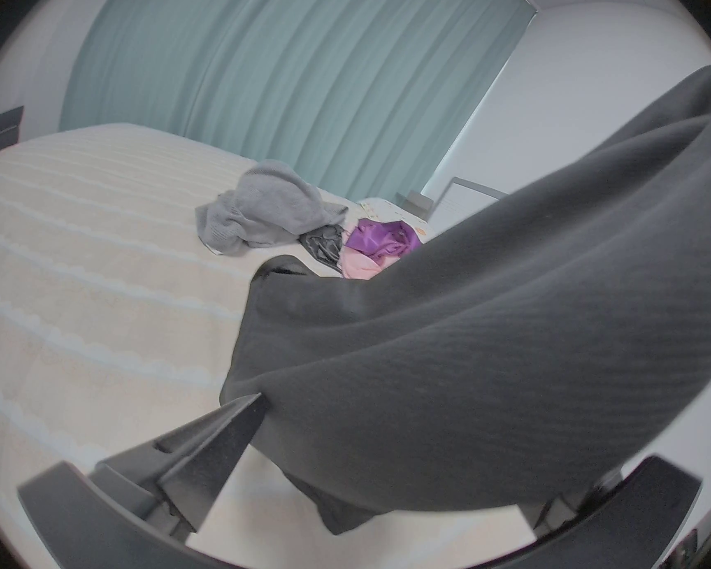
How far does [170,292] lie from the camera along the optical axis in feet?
0.58

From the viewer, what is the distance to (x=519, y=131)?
80.7 centimetres

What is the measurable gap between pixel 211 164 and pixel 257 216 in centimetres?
54.3

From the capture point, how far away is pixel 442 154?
1390 mm

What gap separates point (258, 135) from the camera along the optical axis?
112.8 centimetres

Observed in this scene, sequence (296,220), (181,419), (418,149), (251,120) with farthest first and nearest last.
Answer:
(418,149) → (251,120) → (296,220) → (181,419)

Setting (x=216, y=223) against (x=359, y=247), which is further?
(x=359, y=247)

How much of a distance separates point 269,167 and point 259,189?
0.217 ft

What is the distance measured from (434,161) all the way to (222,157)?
1.40 m

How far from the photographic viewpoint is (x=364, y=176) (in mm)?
1438

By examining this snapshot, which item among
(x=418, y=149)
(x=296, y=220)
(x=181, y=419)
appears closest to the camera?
(x=181, y=419)

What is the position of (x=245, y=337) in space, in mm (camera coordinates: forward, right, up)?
(174, -99, -46)

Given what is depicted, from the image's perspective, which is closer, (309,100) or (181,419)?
(181,419)

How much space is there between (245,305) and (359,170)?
145.3 centimetres

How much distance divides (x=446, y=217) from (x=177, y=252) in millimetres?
1233

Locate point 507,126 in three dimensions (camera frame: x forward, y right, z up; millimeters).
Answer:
(889, 860, 922)

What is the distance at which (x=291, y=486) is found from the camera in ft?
0.34

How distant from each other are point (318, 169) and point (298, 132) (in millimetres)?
279

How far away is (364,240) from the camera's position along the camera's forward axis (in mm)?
373

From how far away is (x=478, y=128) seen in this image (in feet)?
3.65

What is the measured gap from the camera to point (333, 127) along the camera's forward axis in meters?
1.19

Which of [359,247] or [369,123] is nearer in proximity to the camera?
[359,247]

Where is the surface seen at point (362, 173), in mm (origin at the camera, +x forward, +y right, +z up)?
(1420, 48, 787)
